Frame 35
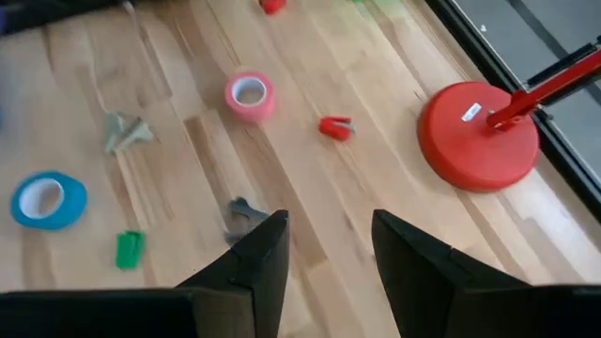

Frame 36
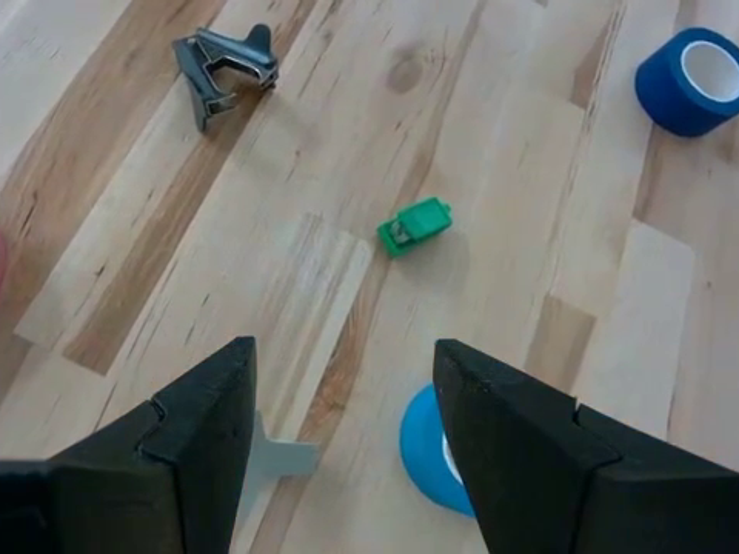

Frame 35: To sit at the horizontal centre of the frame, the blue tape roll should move right.
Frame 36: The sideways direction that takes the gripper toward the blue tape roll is right.
